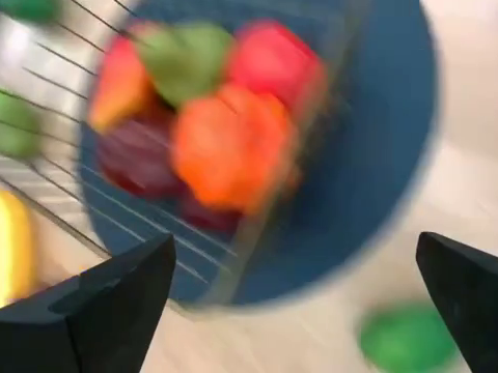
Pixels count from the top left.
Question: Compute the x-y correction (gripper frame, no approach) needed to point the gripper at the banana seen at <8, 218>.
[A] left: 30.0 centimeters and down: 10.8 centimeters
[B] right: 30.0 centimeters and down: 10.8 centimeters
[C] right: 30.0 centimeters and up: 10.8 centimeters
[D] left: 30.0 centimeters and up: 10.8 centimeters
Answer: [A]

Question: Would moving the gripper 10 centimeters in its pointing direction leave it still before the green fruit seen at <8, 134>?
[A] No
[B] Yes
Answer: [B]

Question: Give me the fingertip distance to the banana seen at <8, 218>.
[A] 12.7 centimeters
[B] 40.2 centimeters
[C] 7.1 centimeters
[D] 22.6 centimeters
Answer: [B]

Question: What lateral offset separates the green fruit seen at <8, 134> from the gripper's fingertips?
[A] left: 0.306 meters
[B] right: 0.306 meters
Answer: [A]

